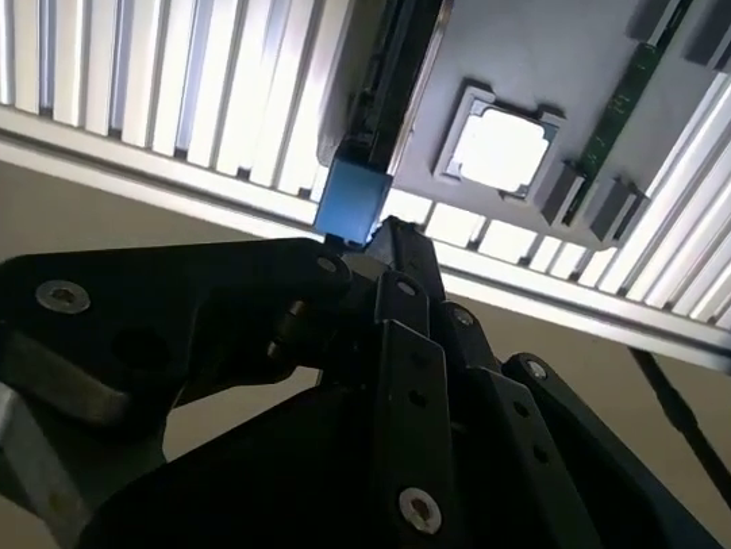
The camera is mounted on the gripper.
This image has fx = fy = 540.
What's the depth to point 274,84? approx. 31.3 centimeters
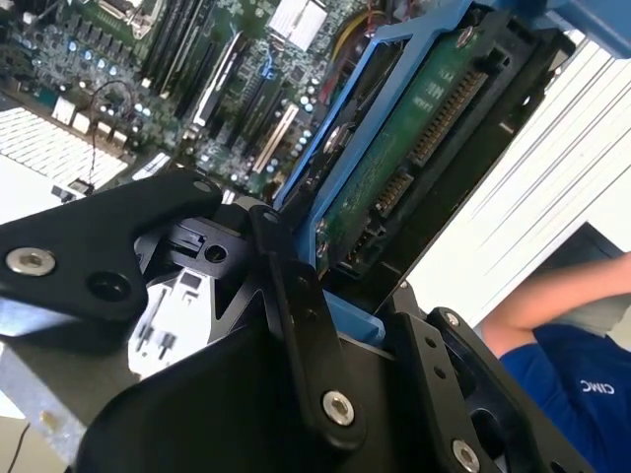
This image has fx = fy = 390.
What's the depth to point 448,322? approx. 11.9 centimeters
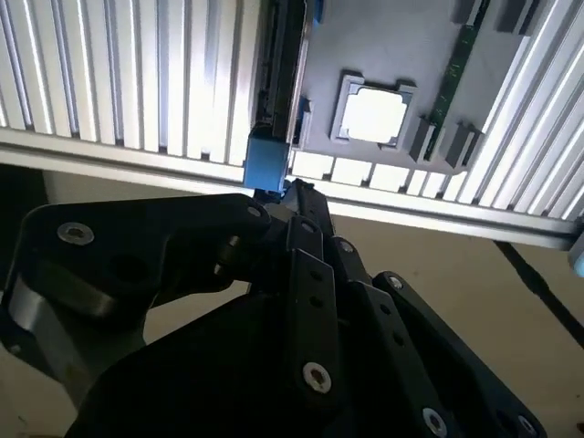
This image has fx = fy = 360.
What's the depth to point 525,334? approx. 157.4 centimeters
